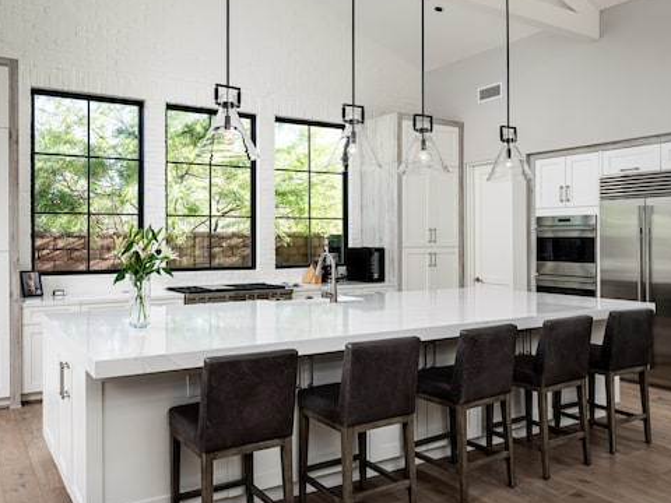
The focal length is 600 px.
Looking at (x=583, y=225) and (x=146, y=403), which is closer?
(x=146, y=403)

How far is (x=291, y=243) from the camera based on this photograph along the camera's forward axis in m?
6.74

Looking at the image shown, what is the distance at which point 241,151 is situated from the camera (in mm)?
3153

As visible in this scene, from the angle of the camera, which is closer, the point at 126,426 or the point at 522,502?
the point at 126,426

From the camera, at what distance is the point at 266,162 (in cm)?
640

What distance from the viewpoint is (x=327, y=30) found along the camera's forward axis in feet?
22.4

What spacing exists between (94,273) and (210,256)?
3.88ft

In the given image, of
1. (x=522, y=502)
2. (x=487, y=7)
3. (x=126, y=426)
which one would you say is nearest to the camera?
(x=126, y=426)

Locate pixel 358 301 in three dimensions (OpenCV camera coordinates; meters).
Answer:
(0.16, 0.34, 4.17)

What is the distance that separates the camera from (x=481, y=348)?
3.03m

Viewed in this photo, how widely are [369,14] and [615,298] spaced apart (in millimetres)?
3948

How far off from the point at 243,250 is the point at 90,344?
154 inches

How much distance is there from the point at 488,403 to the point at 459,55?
514cm

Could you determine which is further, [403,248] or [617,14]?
[403,248]

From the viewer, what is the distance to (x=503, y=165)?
13.4ft

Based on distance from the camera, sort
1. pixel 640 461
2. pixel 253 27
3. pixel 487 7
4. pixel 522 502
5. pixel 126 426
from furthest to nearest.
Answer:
pixel 253 27, pixel 487 7, pixel 640 461, pixel 522 502, pixel 126 426

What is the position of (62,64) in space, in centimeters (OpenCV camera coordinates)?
(-245, -167, 522)

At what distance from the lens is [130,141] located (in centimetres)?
570

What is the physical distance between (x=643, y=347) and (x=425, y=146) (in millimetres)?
1899

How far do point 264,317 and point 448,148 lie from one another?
4.47 metres

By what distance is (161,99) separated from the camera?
5.73 meters

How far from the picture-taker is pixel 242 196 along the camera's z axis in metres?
6.37

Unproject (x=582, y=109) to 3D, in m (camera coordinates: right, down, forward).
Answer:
(2.42, -1.40, 5.97)
